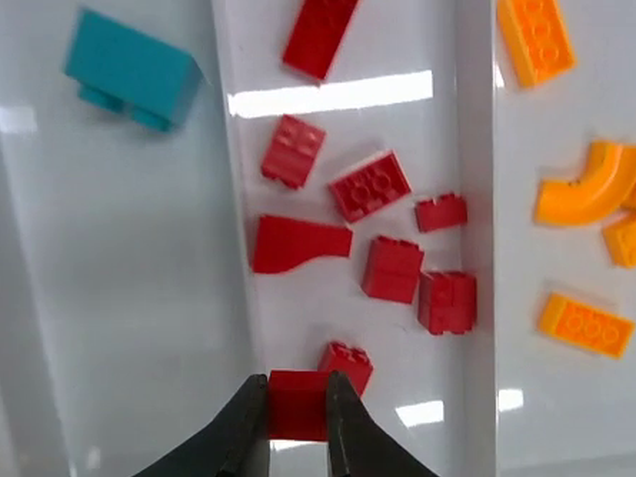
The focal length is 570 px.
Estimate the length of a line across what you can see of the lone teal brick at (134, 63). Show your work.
Physical span ≈ 2.6 cm
Edges: (113, 112), (148, 34)
Span in pixels = sqrt((148 - 113)^2 + (112 - 34)^2) = 85 px
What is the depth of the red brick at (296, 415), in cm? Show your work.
Physical span ≈ 1.7 cm
Edges: (296, 442), (298, 372)
Span in pixels = sqrt((298 - 296)^2 + (442 - 372)^2) = 70 px
Depth = focal length * physical span / span in pixels = 570 * 1.7 / 70 = 13.8 cm
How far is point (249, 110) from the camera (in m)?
0.191
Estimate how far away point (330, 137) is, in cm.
19.5
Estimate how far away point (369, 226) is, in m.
0.203
